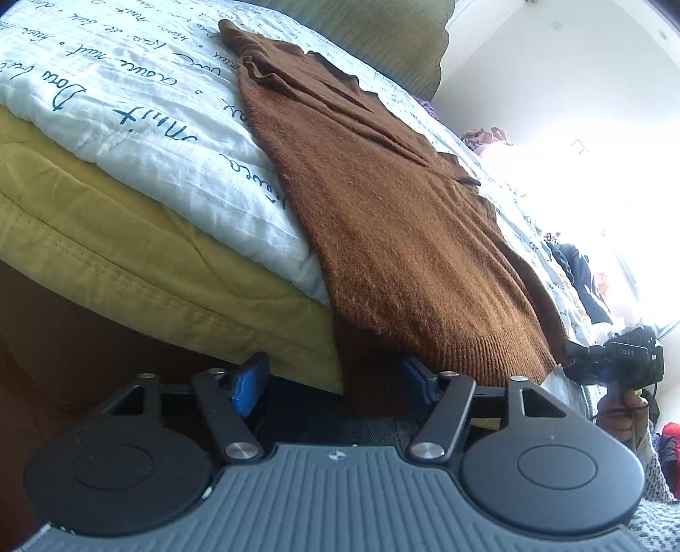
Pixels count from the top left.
Question: Farther one, the mustard-yellow stitched underlayer at (140, 263) or the rust-brown knitted garment at (395, 221)?
Answer: The farther one is the rust-brown knitted garment.

Question: Measure the straight-line distance from the mustard-yellow stitched underlayer at (140, 263) to the rust-brown knitted garment at (395, 221). Report lengths in metres. No need to be exact.
Answer: 0.15 metres or so.

Question: Distance, the dark olive cushion at (382, 38) to the spot at pixel (545, 105) in metres? No need to be exact.
Answer: I'd say 1.45 metres.

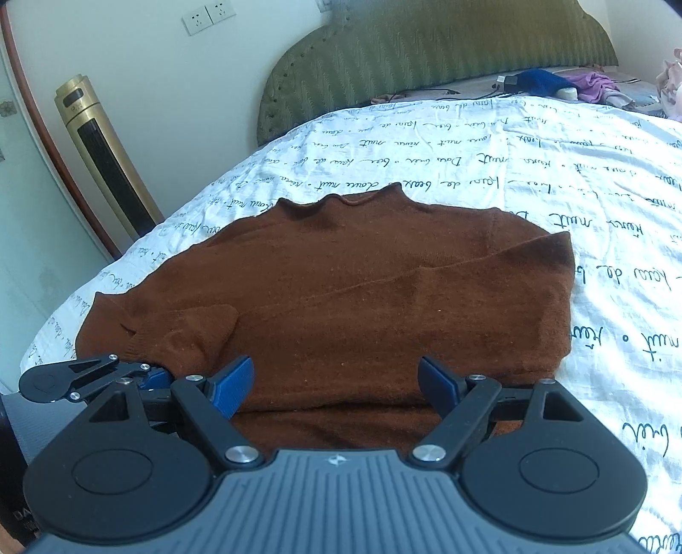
Question: Farther one, the script-print bedsheet at (512, 162) or the green headboard at (426, 47)?
Answer: The farther one is the green headboard.

Question: Measure the straight-line distance from the green headboard at (426, 47) to the script-print bedsheet at (512, 162). Report lengths in metres. No need to be exact.
Answer: 0.94 metres or so.

Question: Distance, the spot at pixel (240, 448) to the spot at pixel (561, 105) in metres? No need to be exact.
Answer: I'd say 0.66 metres.

